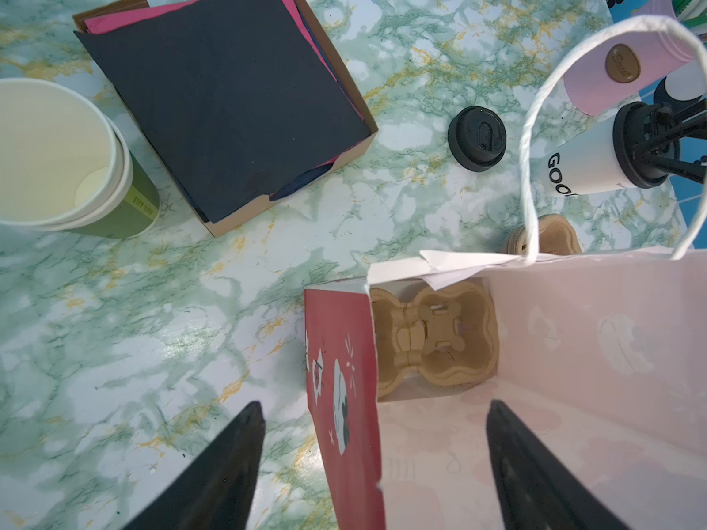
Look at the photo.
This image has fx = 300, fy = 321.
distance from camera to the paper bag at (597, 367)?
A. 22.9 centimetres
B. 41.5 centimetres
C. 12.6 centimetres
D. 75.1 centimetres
A
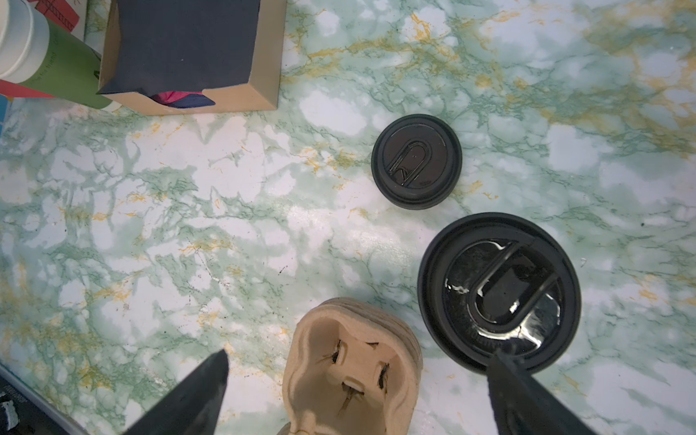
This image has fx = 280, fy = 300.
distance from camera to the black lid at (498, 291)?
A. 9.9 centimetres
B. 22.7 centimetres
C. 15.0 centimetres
C
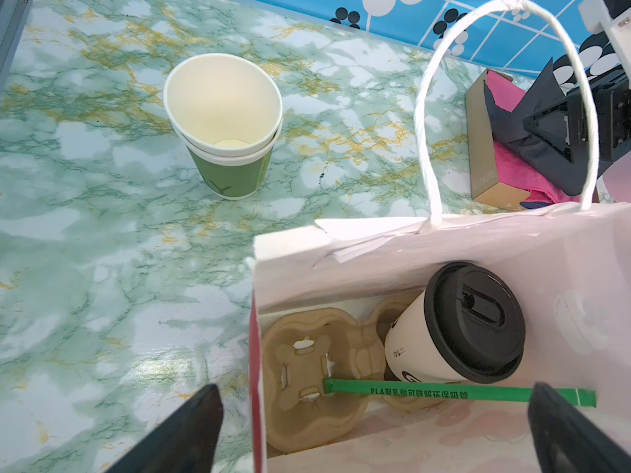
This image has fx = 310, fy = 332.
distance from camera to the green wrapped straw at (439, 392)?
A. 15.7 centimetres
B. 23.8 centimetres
B
